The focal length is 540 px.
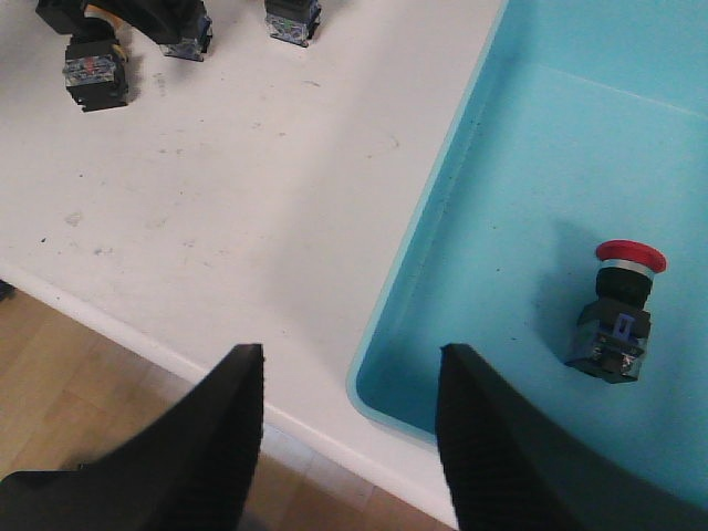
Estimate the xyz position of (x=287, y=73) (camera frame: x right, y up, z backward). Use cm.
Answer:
(-5.0, 14.1, -43.0)

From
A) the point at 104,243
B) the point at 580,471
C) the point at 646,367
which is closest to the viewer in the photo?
the point at 580,471

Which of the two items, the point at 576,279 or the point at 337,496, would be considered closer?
the point at 576,279

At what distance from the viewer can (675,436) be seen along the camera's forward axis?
1.027 feet

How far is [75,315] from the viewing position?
355mm

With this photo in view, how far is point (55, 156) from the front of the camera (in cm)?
39.8

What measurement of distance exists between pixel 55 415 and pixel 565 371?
1.07 m

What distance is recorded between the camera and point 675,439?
0.31m

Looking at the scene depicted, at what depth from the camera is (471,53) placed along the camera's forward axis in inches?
17.32

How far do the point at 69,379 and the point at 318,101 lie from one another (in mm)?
964

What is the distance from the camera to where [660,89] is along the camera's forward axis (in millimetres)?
401

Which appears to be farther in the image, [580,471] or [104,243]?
[104,243]

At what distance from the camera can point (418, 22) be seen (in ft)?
1.49

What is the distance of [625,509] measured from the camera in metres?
0.06

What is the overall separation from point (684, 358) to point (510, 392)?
0.979ft

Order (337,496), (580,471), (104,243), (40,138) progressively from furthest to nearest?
1. (337,496)
2. (40,138)
3. (104,243)
4. (580,471)

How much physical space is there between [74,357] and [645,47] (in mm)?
1142

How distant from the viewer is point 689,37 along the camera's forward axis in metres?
0.36

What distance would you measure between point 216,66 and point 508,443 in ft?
1.36

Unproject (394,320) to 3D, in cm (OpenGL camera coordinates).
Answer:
(2.6, -4.0, -32.1)

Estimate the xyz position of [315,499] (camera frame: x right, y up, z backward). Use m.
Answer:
(-0.062, -0.441, -0.981)

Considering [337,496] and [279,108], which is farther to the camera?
[337,496]

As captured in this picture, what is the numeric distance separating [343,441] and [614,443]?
0.15 metres
